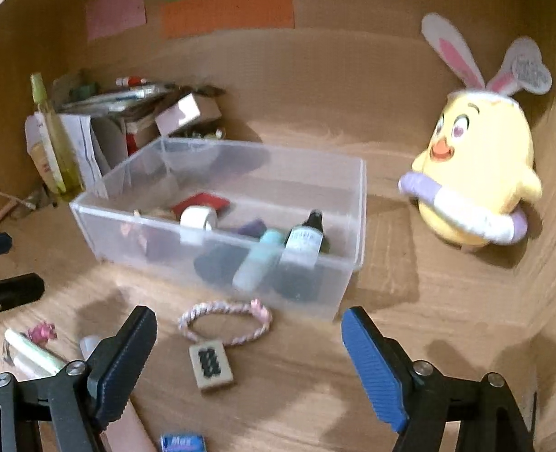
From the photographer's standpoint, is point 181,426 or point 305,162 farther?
point 305,162

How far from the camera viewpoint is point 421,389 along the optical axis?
0.063m

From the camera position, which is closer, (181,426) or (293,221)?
(181,426)

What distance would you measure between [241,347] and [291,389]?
5.1 cm

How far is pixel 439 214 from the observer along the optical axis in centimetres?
24.3

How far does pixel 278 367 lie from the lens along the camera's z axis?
0.611 ft

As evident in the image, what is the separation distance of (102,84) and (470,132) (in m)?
0.589

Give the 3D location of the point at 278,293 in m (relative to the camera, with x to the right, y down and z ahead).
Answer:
(0.001, 0.051, 0.210)

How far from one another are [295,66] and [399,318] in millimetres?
332

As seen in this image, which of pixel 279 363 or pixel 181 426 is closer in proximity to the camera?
pixel 181 426

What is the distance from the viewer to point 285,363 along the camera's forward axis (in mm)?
188

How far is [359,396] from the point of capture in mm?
166

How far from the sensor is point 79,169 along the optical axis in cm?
36.0

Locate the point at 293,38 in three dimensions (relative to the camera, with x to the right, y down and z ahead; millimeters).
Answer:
(28, -253, 319)

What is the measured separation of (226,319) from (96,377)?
164 millimetres

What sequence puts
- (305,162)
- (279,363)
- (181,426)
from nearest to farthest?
(181,426) < (279,363) < (305,162)

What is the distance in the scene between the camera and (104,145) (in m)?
0.321

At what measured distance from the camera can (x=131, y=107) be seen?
0.317 m

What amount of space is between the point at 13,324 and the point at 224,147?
0.319 meters

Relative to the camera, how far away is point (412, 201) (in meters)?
0.361

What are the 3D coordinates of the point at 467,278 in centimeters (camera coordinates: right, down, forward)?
(20.7, 5.3, 25.0)

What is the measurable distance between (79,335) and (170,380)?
0.331 feet

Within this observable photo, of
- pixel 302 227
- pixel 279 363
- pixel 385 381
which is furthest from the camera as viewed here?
pixel 302 227
